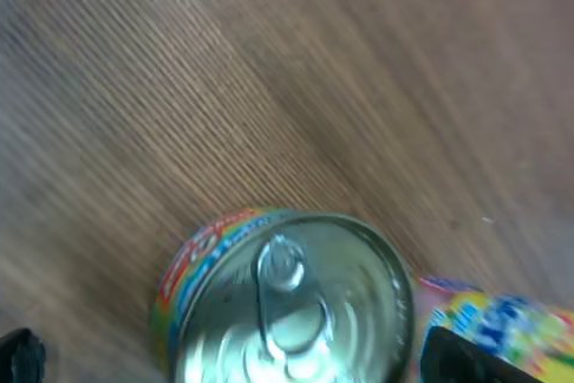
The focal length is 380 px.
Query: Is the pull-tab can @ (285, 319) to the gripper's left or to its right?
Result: Right
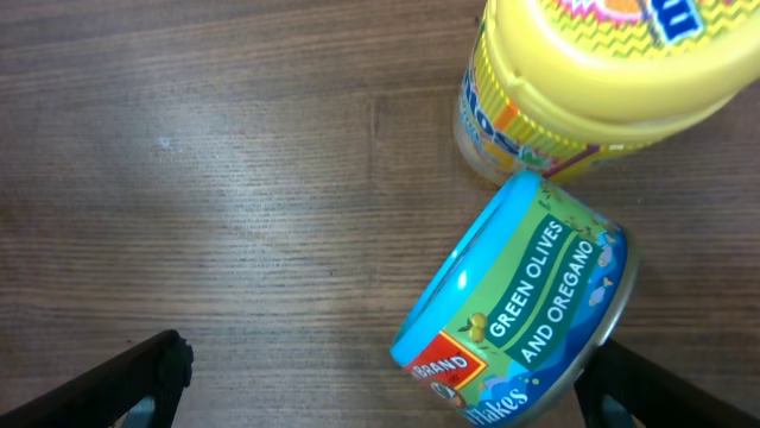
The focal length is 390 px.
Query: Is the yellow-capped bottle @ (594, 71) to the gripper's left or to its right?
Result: Right
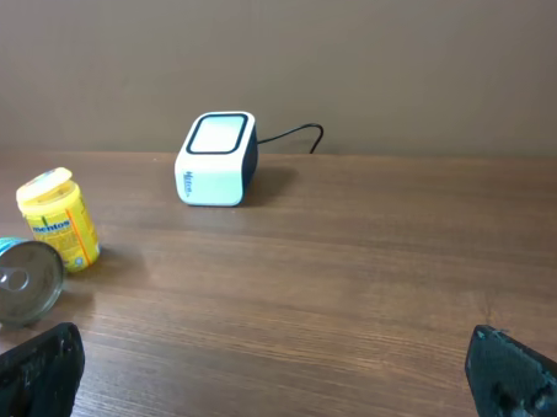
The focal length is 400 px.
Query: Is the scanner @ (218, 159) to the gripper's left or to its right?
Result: Left
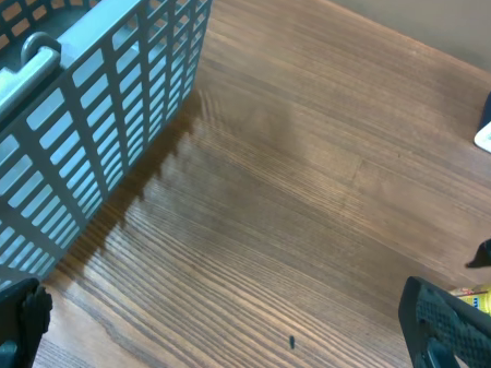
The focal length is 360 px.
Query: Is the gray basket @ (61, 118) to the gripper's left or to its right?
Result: Left
